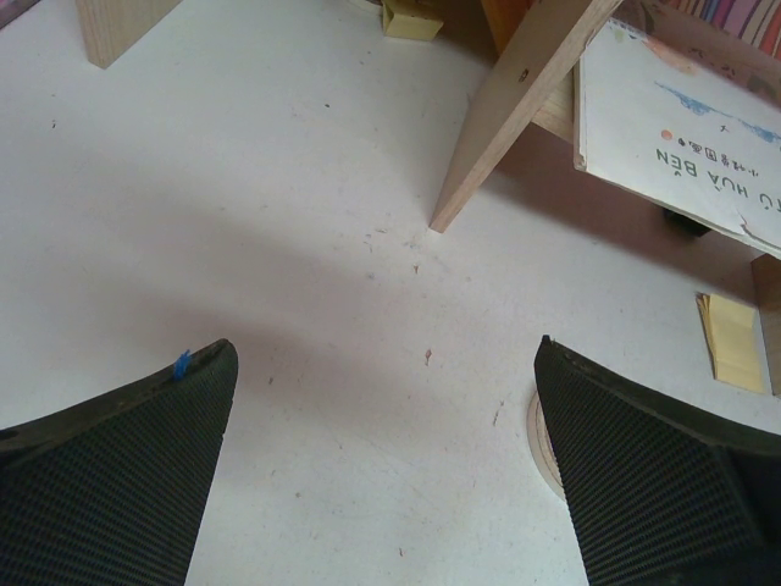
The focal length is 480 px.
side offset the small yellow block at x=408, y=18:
0.018 meters right.
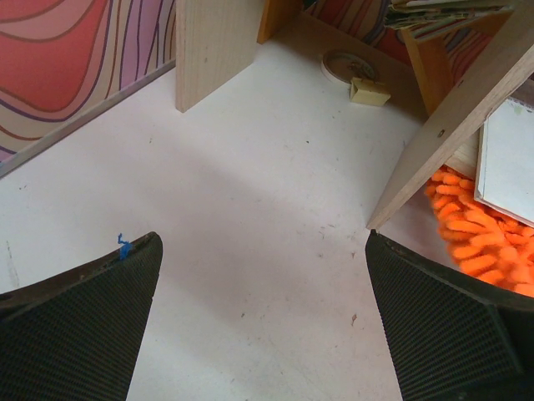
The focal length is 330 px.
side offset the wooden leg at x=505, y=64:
0.156 meters right.
